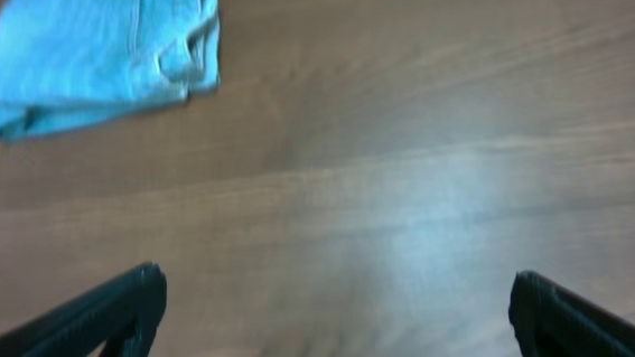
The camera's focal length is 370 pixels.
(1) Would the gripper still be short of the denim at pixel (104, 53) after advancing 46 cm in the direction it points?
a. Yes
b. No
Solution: b.
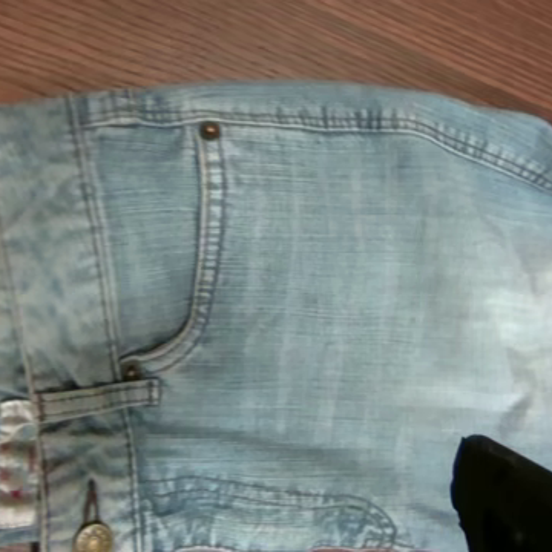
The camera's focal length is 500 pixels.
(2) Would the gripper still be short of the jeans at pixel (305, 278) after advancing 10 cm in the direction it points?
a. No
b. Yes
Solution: b.
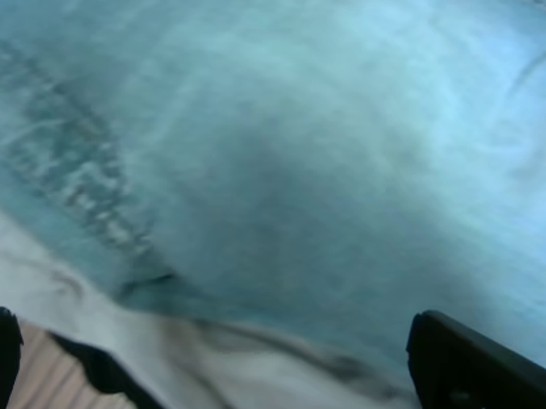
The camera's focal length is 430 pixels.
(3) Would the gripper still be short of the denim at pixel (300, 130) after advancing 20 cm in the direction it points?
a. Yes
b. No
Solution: b.
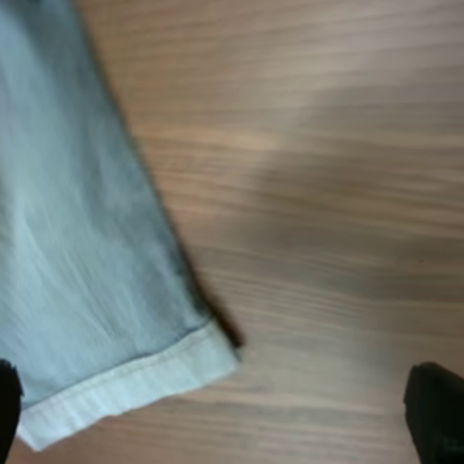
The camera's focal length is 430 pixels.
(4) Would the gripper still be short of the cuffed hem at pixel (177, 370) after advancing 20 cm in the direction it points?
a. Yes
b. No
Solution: b.
